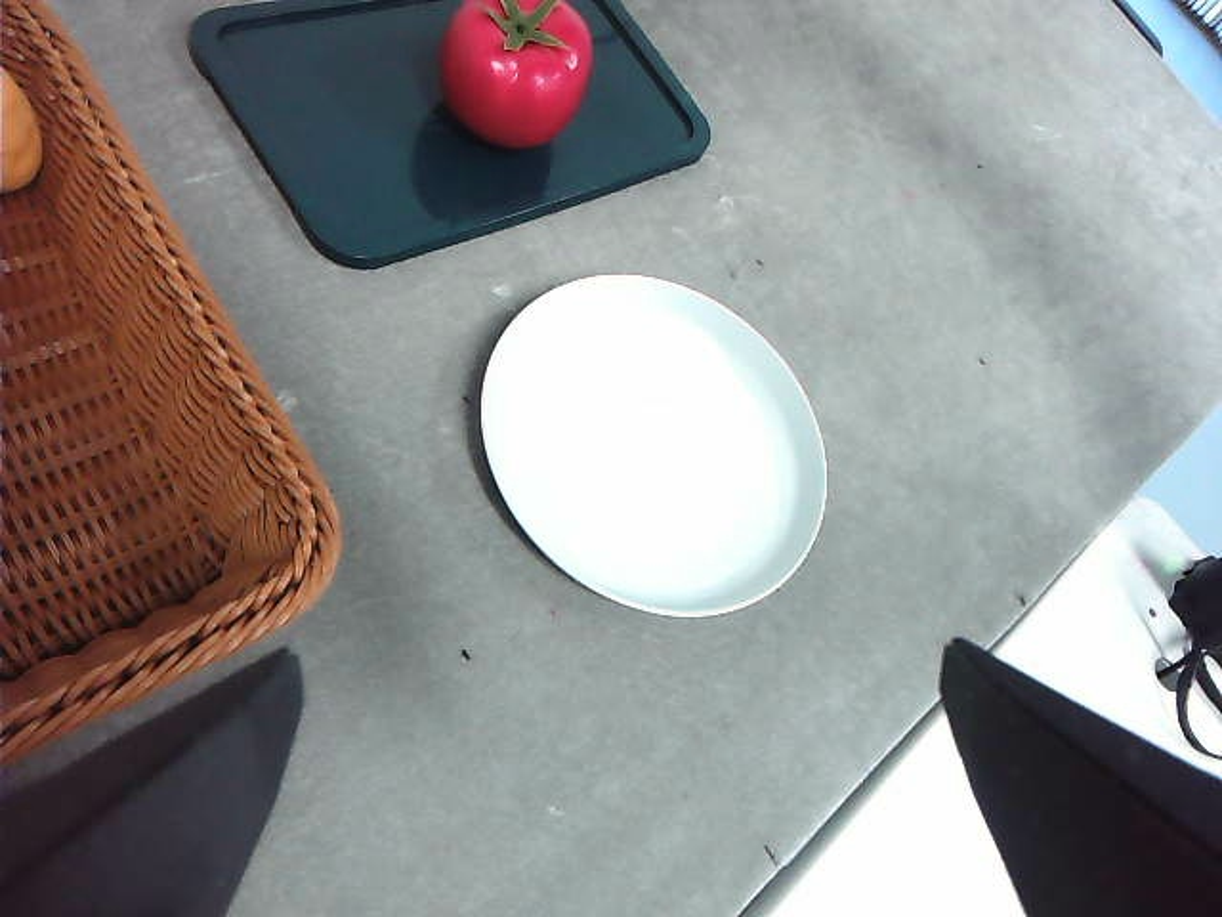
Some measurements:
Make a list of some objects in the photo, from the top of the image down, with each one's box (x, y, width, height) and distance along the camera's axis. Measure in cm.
1. brown wicker basket: [0, 0, 340, 762], 34.2 cm
2. red tomato: [441, 0, 151, 149], 44.3 cm
3. dark green tray: [189, 0, 519, 267], 46.3 cm
4. white plate: [481, 275, 346, 342], 44.7 cm

